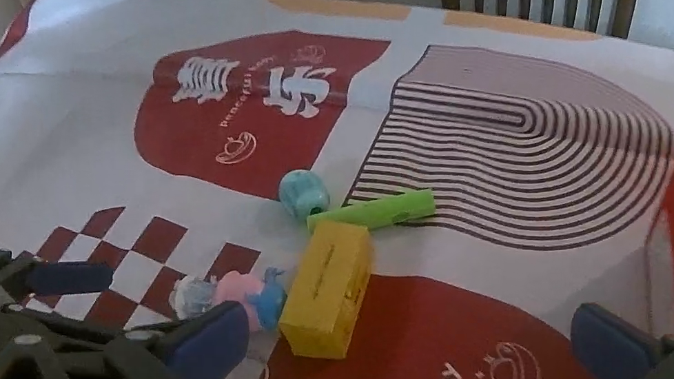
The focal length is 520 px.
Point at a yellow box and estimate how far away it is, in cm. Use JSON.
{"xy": [333, 271], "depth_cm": 27.3}
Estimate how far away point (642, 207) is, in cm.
32.6
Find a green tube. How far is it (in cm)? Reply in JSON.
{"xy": [409, 206], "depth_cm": 31.9}
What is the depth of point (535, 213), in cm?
33.0
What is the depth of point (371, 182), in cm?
35.7
